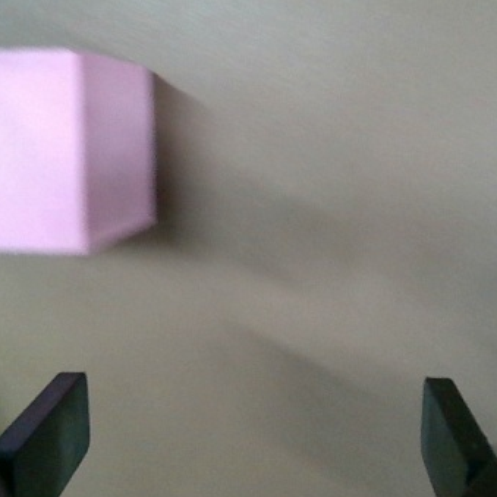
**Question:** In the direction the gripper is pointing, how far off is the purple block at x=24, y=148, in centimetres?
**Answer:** approx. 1.4 cm

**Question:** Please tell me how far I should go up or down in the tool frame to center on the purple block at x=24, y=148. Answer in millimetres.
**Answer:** 74 mm up

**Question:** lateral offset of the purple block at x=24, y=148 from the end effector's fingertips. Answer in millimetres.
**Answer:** 71 mm left

